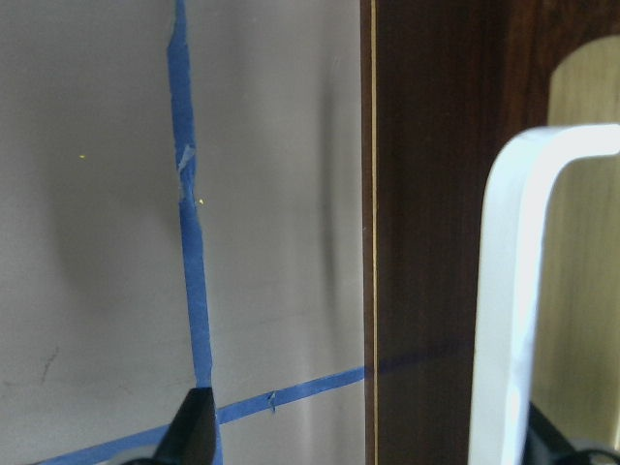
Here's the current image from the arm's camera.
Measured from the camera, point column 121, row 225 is 8.3 inches away.
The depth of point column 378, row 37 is 9.2 inches.
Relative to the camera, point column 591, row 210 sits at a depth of 5.9 inches.
